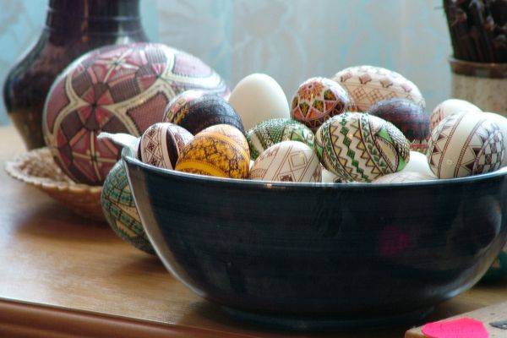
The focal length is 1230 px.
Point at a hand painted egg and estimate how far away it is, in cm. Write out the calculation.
Location: (115, 102)
Opposite edges: (47, 144), (189, 55)
Apparent span = √((189 − 47)² + (144 − 55)²) = 168 px
True span ≈ 13.8 cm
Depth = focal length × true span ÷ apparent span = 1230 × 13.8 ÷ 168 = 101.0 cm
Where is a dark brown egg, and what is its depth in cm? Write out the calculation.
Location: (201, 111)
Opposite edges: (166, 109), (240, 117)
Apparent span = √((240 − 166)² + (117 − 109)²) = 74 px
True span ≈ 5.0 cm
Depth = focal length × true span ÷ apparent span = 1230 × 5.0 ÷ 74 = 83.1 cm
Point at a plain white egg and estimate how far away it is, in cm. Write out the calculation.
Location: (258, 100)
Opposite edges: (231, 95), (288, 105)
Apparent span = √((288 − 231)² + (105 − 95)²) = 58 px
True span ≈ 4.1 cm
Depth = focal length × true span ÷ apparent span = 1230 × 4.1 ÷ 58 = 86.9 cm
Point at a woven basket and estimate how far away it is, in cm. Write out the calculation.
Location: (57, 182)
Opposite edges: (16, 158), (104, 218)
Apparent span = √((104 − 16)² + (218 − 158)²) = 107 px
True span ≈ 8.7 cm
Depth = focal length × true span ÷ apparent span = 1230 × 8.7 ÷ 107 = 100.0 cm
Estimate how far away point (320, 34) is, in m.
1.328
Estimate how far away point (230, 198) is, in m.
0.708
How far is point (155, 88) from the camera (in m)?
1.004
